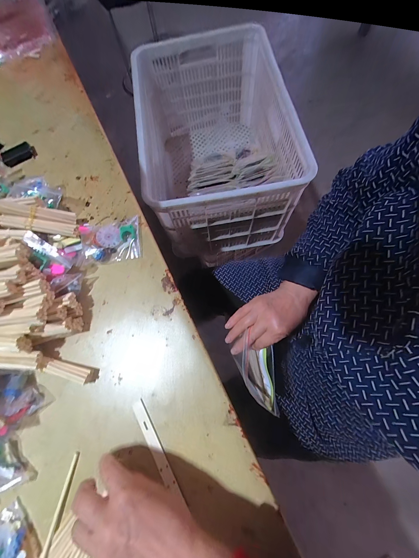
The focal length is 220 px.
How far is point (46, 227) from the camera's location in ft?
1.186

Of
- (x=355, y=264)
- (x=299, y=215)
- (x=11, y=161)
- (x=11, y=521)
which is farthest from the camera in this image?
(x=299, y=215)

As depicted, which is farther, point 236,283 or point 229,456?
point 236,283

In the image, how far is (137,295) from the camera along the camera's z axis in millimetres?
366

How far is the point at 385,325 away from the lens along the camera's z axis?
21.9cm

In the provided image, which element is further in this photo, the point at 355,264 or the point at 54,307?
the point at 54,307

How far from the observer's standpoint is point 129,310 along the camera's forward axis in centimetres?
36.0

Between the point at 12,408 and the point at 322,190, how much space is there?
1699mm

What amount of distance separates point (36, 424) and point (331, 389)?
454 mm

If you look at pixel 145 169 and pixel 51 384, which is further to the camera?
pixel 145 169

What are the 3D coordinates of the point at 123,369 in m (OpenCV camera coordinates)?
(-0.128, 0.136, 0.334)

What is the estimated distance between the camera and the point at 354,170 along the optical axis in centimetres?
35.3

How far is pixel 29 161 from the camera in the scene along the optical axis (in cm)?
46.4

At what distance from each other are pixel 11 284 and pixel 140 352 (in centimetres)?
19.8

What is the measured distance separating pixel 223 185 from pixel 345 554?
1.338 meters

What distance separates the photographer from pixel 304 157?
57.7cm

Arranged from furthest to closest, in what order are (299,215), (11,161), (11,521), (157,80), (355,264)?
(299,215) > (157,80) > (11,161) > (11,521) > (355,264)

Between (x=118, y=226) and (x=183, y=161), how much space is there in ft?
2.259

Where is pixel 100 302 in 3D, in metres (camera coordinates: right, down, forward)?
(-0.177, 0.038, 0.367)

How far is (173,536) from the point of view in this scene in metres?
0.210

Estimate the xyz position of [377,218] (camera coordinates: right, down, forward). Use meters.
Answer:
(0.191, -0.069, 0.255)

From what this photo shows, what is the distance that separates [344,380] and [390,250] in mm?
149

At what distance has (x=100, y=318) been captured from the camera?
0.359m
